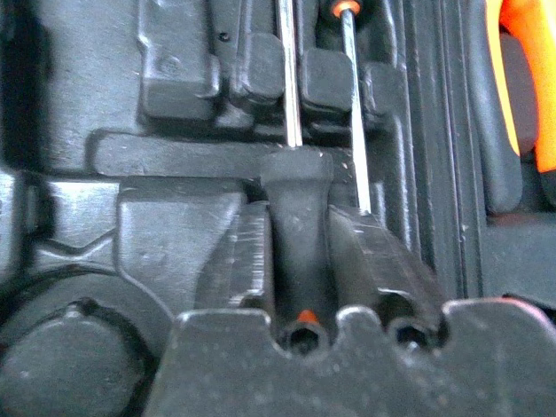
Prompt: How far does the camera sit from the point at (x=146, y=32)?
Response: Approximately 9.4 centimeters.

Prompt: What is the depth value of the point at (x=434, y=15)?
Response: Approximately 11.1 centimeters.

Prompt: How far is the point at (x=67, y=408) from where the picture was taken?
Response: Approximately 7.6 centimeters.

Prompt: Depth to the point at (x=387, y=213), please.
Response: Approximately 10.9 centimeters.

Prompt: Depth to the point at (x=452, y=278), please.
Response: Approximately 10.1 centimeters.

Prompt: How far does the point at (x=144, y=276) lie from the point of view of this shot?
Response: Approximately 8.5 centimeters.

